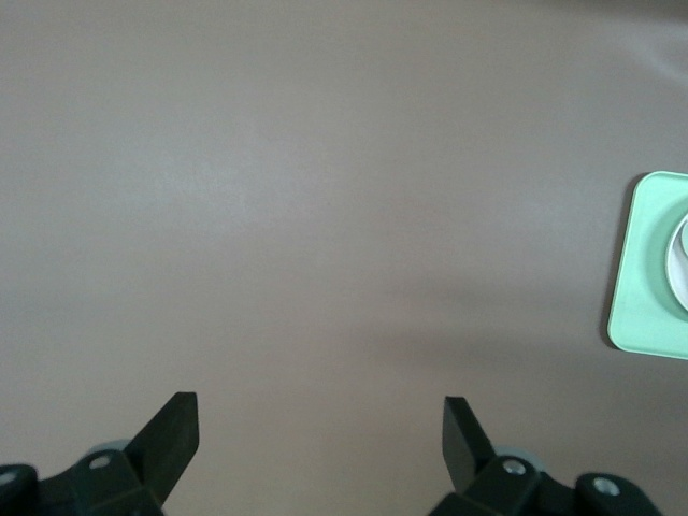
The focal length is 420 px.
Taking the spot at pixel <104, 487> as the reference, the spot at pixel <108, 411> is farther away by 539 millimetres.
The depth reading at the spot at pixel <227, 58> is 599 millimetres.
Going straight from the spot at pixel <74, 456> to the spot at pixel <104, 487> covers 702 millimetres.
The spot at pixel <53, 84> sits 603 millimetres from the camera.
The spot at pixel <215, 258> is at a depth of 618 millimetres.
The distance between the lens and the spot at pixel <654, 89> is 597 millimetres.
